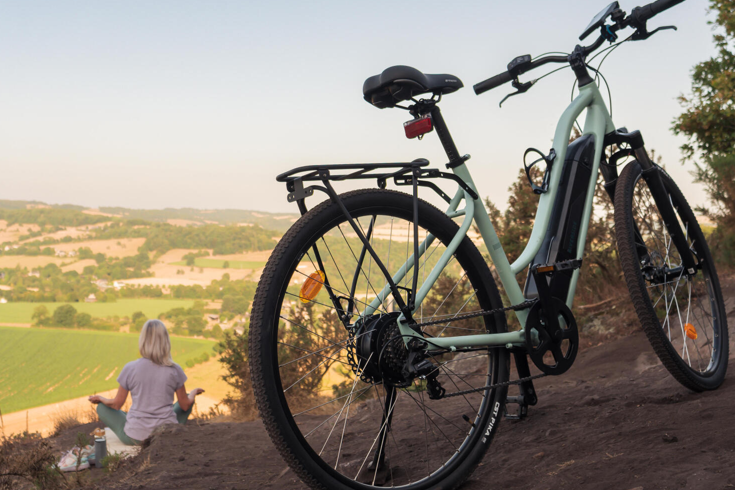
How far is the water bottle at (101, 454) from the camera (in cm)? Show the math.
Opposite edges: (100, 437), (101, 467)
Real size ~ 23.4 cm
Size in pixels = sqrt((101 - 100)**2 + (467 - 437)**2) = 30 px
Focal length ~ 600 px
Distance from the camera = focal length * real size / size in pixels = 600 * 23.4 / 30 = 468.0 cm
